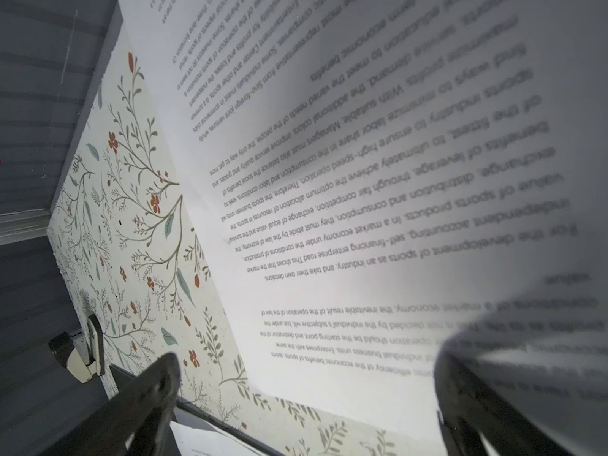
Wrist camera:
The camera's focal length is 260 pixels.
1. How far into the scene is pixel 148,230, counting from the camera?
0.227 m
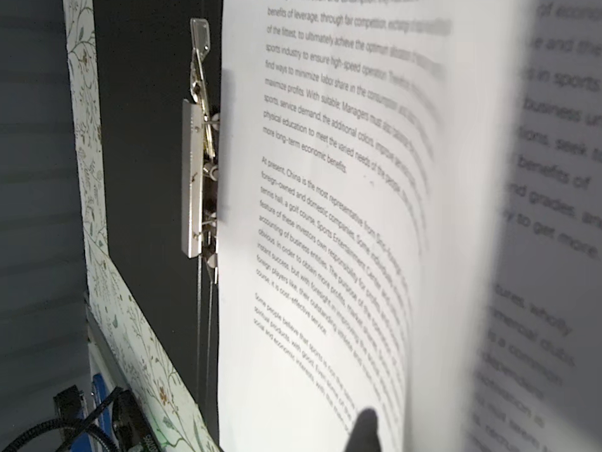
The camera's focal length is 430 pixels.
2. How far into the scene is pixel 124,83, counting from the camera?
0.364 m
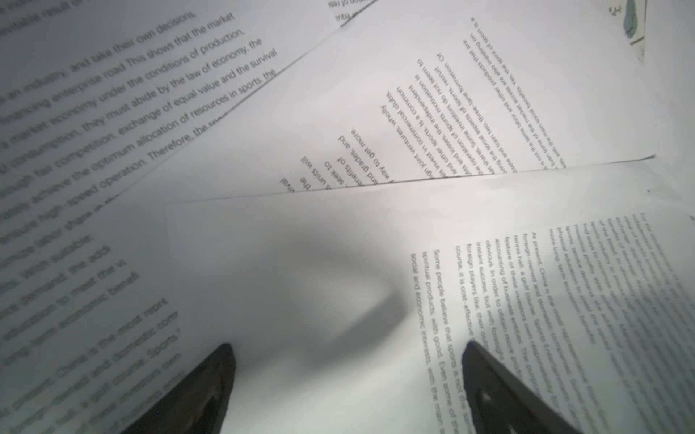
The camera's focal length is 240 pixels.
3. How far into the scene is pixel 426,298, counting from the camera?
0.119 m
